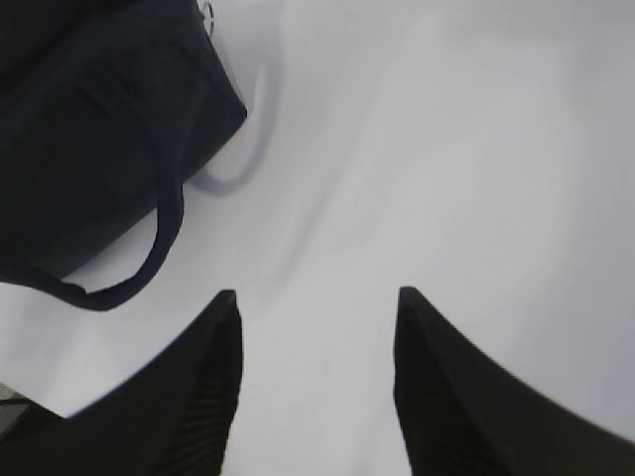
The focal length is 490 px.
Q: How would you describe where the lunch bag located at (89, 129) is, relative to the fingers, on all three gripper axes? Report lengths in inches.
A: 4.8 to the left, 0.2 up and 6.9 forward
